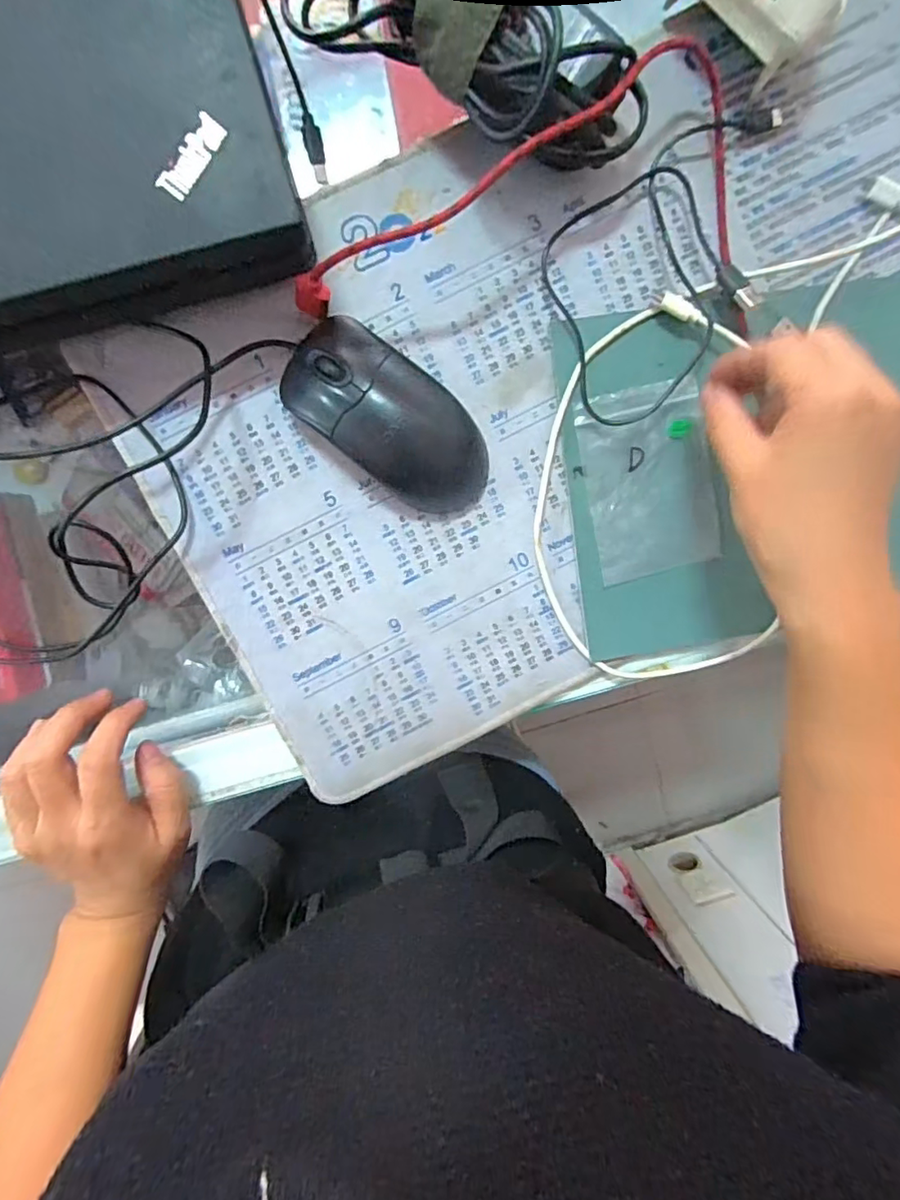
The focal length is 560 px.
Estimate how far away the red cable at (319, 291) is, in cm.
26.0
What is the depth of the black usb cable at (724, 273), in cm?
29.0
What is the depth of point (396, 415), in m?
0.265
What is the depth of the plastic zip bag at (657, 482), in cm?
30.5
